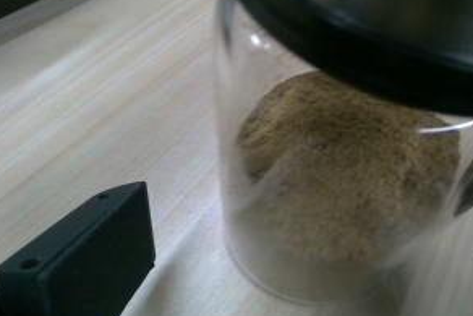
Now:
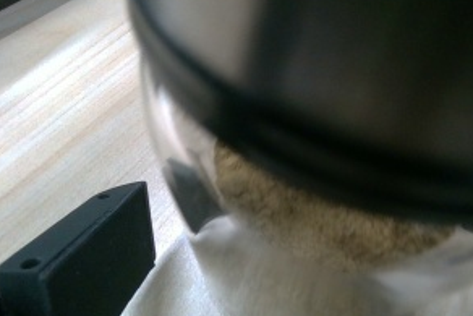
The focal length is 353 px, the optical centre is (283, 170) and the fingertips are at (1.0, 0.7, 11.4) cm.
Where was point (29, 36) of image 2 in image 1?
[59, 27]
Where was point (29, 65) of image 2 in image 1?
[60, 53]
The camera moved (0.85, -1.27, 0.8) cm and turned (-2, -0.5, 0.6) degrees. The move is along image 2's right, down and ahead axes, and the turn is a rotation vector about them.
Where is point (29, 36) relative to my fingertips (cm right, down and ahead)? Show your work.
Same point in image 1: (59, 27)
Lens distortion: small
Corrected for the turn = (59, 27) rotated by (2, 0.5, -0.6) degrees = (58, 16)
Parallax in x = 58 - 29 = 29 px
Pixels from centre = 58 - 283 = -225 px
Depth = (focal length * move right - pixels from centre * move ahead) / parallax = (353 * 0.85 - (-225) * 0.8) / 29 = (300.05 - (-180)) / 29 = 480.05 / 29 = 16.6 cm
Right of the camera: about -12.1 cm
Down from the camera: about -6.4 cm
Offset = (right, down, depth) - fingertips = (-12.1, -6.4, 16.6) - (1.0, 0.7, 11.4) = (-13.1, -7.1, 5.2) cm
Between the fingers? no
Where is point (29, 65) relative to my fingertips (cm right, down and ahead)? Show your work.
Same point in image 1: (60, 53)
Lens distortion: small
Corrected for the turn = (60, 53) rotated by (2, 0.5, -0.6) degrees = (60, 42)
Parallax in x = 60 - 29 = 31 px
Pixels from centre = 60 - 283 = -223 px
Depth = (focal length * move right - pixels from centre * move ahead) / parallax = (353 * 0.85 - (-223) * 0.8) / 31 = (300.05 - (-178.4)) / 31 = 478.45 / 31 = 15.4 cm
Right of the camera = (x - centre x) * depth / focal length = (29 - 283) * 15.4 / 353 = -11.1 cm
Down from the camera = (y - centre y) * depth / focal length = (65 - 170) * 15.4 / 353 = -4.6 cm
Offset = (right, down, depth) - fingertips = (-11.1, -4.6, 15.4) - (1.0, 0.7, 11.4) = (-12.1, -5.3, 4.0) cm
Between the fingers? no
